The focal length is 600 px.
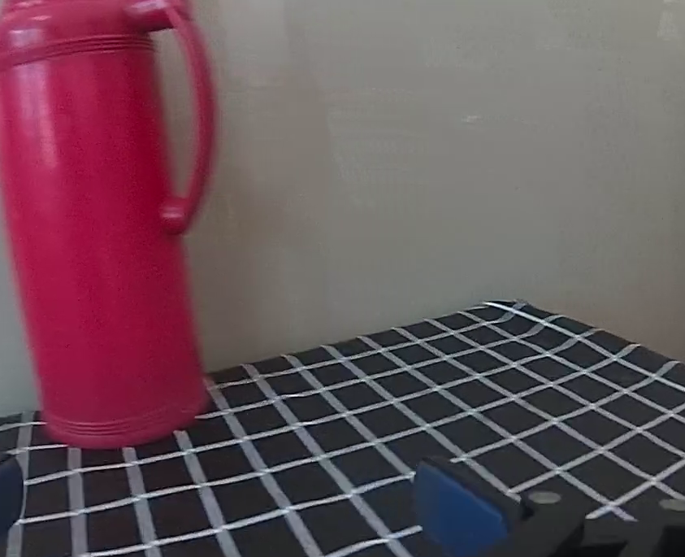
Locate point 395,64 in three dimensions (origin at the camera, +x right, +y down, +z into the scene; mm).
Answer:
(58, -210, 572)

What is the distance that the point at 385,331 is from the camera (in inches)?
23.25

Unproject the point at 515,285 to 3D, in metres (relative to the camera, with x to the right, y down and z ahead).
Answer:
(0.201, 0.006, 0.678)

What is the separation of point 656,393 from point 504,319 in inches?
8.16

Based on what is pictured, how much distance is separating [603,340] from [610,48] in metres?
0.419

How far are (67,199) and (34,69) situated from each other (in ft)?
0.298

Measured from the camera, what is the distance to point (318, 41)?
1.752 feet

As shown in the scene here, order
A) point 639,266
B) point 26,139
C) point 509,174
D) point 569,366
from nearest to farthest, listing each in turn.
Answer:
point 26,139, point 569,366, point 509,174, point 639,266

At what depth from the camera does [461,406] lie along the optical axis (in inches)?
16.74

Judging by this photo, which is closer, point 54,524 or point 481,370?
point 54,524

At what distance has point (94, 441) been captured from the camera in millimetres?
385

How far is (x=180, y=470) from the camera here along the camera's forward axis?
0.362 meters

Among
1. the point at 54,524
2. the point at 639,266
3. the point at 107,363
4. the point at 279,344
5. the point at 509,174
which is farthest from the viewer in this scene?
the point at 639,266

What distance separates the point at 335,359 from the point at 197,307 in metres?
0.131

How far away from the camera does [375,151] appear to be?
0.576m

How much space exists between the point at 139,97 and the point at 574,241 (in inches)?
21.52

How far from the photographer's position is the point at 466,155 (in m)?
0.623

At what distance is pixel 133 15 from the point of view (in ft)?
1.167

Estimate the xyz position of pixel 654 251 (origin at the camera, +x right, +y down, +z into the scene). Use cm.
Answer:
(45.6, -4.4, 79.2)

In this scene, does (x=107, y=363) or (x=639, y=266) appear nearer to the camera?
(x=107, y=363)

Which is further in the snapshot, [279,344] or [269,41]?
[279,344]

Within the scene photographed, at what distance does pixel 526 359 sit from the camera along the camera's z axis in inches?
19.52

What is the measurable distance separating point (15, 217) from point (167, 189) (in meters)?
0.109
